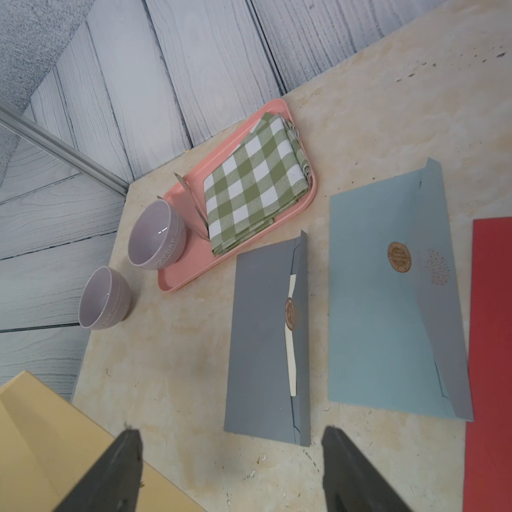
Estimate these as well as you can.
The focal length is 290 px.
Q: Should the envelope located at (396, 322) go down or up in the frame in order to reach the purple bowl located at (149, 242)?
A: up
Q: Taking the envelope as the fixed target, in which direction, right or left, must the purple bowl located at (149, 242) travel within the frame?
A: right
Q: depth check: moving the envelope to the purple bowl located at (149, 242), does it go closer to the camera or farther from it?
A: farther
